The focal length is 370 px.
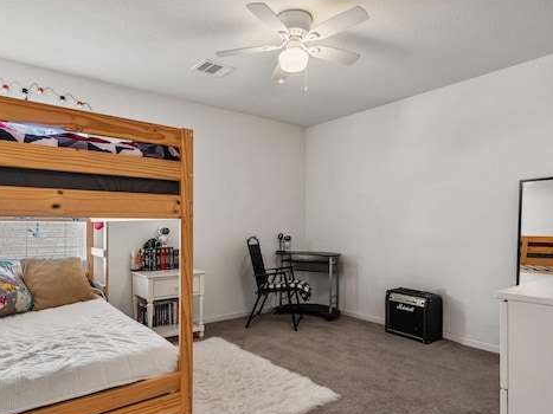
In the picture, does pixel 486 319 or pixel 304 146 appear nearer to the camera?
pixel 486 319

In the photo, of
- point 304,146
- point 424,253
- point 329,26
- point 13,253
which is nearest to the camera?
point 329,26

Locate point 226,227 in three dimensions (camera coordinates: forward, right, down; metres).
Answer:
(4.55, -0.61, 0.26)

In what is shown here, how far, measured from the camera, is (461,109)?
12.3 ft

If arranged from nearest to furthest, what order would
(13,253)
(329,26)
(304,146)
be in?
(329,26), (13,253), (304,146)

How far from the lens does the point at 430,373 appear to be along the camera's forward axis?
2915 mm

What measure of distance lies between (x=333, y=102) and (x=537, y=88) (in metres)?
1.87

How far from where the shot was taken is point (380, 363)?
310 centimetres

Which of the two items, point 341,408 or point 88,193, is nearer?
point 88,193

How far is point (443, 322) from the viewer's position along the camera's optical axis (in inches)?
150

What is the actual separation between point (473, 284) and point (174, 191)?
3.07 metres

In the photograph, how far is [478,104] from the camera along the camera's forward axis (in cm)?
363

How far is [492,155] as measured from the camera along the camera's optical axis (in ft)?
11.6

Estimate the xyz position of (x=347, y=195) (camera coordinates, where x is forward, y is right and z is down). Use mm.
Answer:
(4815, 897, -136)

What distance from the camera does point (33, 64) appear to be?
10.7ft

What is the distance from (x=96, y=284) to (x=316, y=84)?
2.87 metres

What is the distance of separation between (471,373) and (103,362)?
2.70 metres

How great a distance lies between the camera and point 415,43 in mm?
2945

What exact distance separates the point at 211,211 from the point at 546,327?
3.68 m

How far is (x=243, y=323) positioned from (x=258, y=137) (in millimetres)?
2334

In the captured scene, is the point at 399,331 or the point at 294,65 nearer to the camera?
the point at 294,65

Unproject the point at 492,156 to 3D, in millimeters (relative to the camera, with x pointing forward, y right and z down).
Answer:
(3537, 1968, -454)

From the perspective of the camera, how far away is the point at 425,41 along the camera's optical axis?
2928 millimetres
